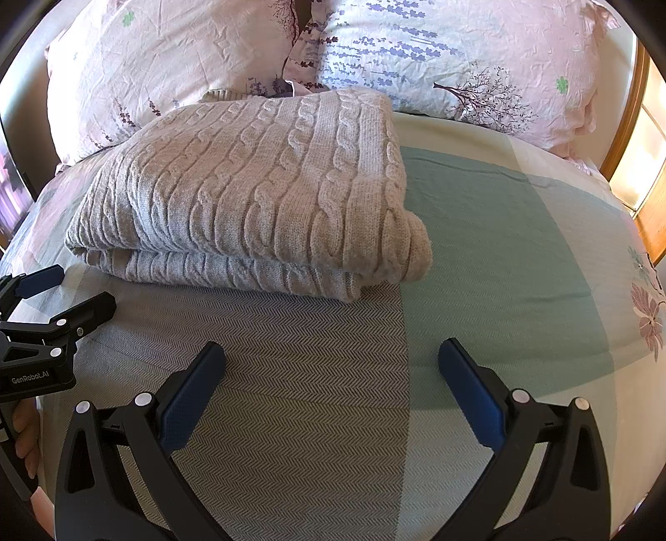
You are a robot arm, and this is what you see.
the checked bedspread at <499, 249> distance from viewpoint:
6.6 in.
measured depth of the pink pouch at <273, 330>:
Not in frame.
